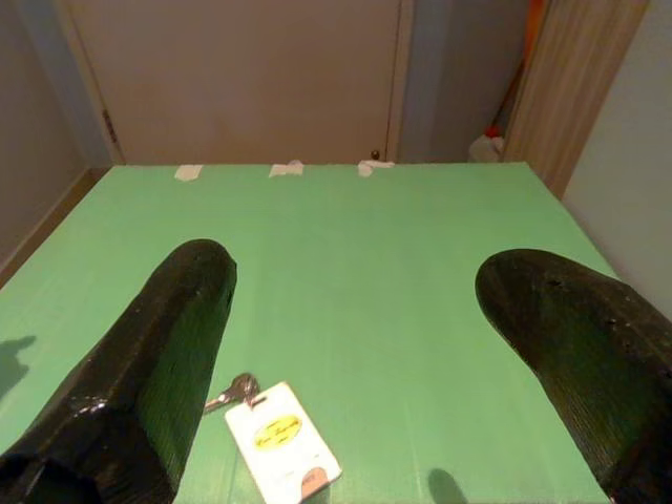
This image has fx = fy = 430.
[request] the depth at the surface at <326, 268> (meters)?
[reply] 0.437 meters
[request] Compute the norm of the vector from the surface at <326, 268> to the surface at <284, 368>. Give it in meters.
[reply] 0.130 meters
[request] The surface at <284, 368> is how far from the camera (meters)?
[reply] 0.334 meters
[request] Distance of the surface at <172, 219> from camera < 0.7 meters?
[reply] yes
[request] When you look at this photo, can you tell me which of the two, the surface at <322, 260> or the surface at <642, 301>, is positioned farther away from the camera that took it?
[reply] the surface at <322, 260>
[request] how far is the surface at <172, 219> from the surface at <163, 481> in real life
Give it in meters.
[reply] 0.483 meters
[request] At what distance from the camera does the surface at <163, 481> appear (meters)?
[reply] 0.065 meters
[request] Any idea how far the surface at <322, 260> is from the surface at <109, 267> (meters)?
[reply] 0.223 meters
